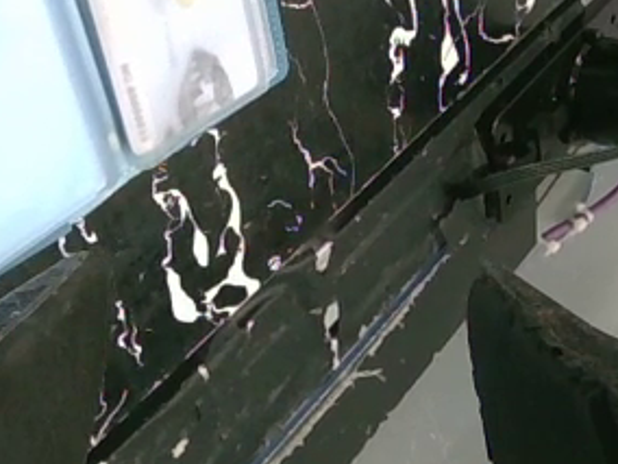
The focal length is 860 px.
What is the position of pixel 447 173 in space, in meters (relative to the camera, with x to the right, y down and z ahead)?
(0.068, -0.029, 0.421)

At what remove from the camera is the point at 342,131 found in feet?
1.126

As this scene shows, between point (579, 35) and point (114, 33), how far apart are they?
1.086 feet

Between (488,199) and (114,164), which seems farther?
(488,199)

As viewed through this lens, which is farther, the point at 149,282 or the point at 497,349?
the point at 149,282

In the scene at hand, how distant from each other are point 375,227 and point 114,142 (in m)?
0.163

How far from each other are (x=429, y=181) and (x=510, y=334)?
0.295m

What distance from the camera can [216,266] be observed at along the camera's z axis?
306 millimetres

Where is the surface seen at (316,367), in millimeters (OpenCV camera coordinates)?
(3, 58, 376)

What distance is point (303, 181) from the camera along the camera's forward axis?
33.2cm

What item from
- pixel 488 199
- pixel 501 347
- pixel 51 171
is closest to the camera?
pixel 501 347

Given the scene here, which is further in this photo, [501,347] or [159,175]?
[159,175]

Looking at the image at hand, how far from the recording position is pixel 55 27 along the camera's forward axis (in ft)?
0.716

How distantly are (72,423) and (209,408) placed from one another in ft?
0.670

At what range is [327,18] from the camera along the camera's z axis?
31.6 centimetres

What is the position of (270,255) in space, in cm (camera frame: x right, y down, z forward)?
(-1.5, 0.9, 32.8)

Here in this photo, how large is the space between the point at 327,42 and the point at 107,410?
15.3 centimetres

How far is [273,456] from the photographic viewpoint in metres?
0.364

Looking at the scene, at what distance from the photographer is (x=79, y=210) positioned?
0.243 meters

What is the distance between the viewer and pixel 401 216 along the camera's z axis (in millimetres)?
397

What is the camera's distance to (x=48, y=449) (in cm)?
11.4

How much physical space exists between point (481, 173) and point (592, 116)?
0.258ft

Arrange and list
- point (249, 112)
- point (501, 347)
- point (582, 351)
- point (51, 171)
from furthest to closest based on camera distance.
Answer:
point (249, 112)
point (51, 171)
point (501, 347)
point (582, 351)
